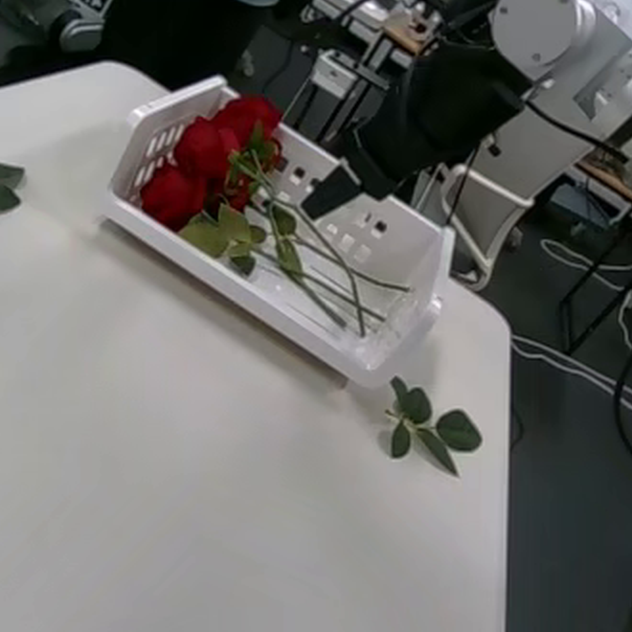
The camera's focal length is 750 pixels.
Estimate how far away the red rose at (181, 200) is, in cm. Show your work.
Real size ≈ 5.9 cm
Opposite edges: (152, 181), (198, 211)
Apparent size = √((198 − 152)² + (211 − 181)²) = 55 px
Depth = focal length × real size / apparent size = 750 × 5.9 / 55 = 80.5 cm
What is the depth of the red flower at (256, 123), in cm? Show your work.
Real size ≈ 6.0 cm
Opposite edges: (231, 103), (271, 135)
Apparent size = √((271 − 231)² + (135 − 103)²) = 51 px
Depth = focal length × real size / apparent size = 750 × 6.0 / 51 = 88.2 cm
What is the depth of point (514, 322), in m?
3.03
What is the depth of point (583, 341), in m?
3.19
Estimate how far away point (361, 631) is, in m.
0.54
